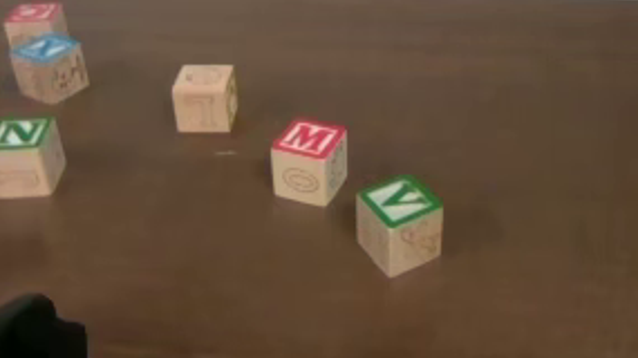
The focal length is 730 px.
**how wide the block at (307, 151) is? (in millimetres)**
38 millimetres.

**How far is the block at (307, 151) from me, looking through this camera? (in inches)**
14.6 inches.

